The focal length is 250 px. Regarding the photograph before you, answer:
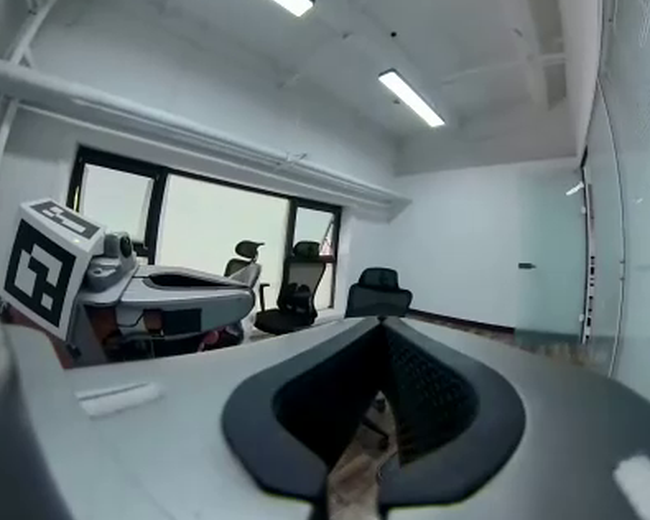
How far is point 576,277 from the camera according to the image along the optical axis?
1924 mm

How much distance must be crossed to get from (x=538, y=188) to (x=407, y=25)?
239.3cm

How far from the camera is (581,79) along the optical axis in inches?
35.38

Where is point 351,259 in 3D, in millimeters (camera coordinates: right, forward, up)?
(365, 3551, 7)

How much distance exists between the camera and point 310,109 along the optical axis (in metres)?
2.655

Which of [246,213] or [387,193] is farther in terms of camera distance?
[387,193]

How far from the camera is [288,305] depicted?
2.340 metres

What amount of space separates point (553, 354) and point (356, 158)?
11.094 feet

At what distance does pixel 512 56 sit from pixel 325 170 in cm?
239.1

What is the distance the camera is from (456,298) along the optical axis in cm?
310.1

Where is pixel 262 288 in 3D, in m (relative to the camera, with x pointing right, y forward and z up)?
(-0.540, 2.246, -0.254)

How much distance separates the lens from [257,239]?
2909mm

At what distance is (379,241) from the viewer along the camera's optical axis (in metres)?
3.820

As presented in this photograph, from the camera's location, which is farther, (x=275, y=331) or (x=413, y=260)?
(x=413, y=260)

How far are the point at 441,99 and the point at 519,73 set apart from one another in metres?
1.032

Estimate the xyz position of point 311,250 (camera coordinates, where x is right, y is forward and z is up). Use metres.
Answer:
(-0.123, 2.352, 0.081)

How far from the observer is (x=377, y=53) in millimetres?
1826

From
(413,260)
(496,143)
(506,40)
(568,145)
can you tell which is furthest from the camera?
(413,260)

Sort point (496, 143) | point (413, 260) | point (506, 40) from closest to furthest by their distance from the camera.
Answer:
point (506, 40), point (496, 143), point (413, 260)

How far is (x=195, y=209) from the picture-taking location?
244.4 centimetres

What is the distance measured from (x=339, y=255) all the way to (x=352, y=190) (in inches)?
40.09

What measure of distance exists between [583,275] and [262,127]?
3.907 metres

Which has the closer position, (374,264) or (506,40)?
(506,40)
